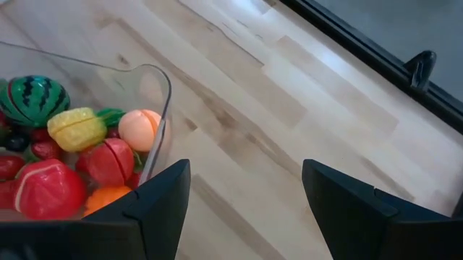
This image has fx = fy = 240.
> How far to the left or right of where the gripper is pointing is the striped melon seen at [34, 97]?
left 220 millimetres
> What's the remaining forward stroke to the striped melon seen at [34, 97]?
150 millimetres
